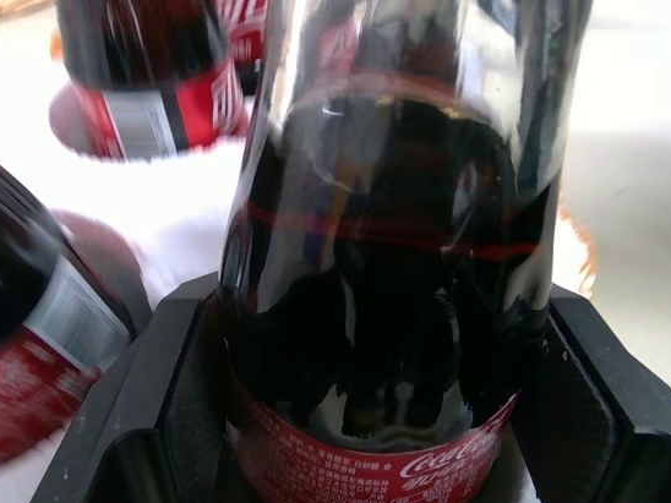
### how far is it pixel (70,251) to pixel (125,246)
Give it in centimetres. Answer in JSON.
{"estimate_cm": 2.1}

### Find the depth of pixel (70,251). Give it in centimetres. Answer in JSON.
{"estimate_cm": 8.5}

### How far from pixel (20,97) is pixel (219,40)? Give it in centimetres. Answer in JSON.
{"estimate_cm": 6.3}

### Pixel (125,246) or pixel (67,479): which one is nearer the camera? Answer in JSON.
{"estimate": "pixel (67,479)"}

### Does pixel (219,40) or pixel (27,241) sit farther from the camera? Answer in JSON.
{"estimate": "pixel (219,40)"}

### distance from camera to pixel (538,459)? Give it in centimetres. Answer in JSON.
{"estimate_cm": 7.7}

